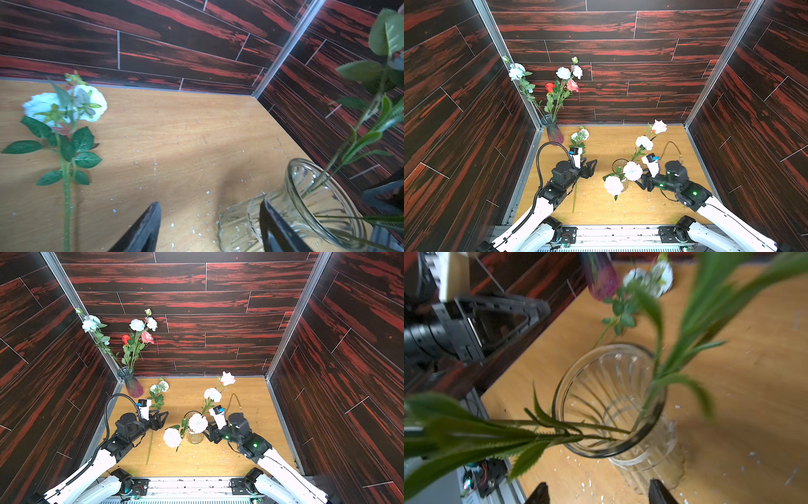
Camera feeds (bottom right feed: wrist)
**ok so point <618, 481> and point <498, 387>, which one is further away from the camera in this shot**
Point <498, 387>

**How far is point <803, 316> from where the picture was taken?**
351 mm

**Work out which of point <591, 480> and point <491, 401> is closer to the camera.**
Point <591, 480>

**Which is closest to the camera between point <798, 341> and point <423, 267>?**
Point <423, 267>

